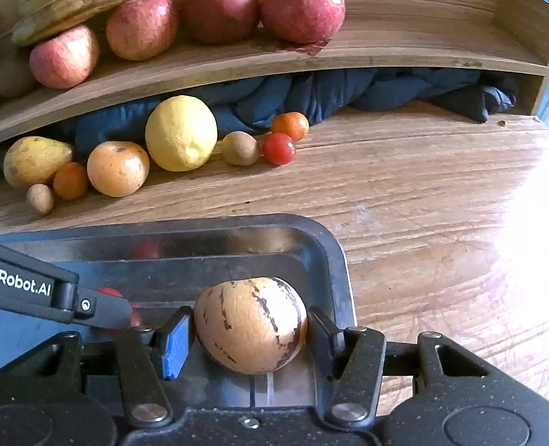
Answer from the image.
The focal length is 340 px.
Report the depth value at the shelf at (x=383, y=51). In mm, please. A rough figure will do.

around 253 millimetres

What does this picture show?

A black robot gripper holds a round, pale orange object with dark streaks over a dark tray on a wooden surface, with various fruit-like objects and a wooden shelf behind it.

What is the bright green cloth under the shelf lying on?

The cloth under the shelf is dark blue, not bright green, and it lies on the wooden surface.

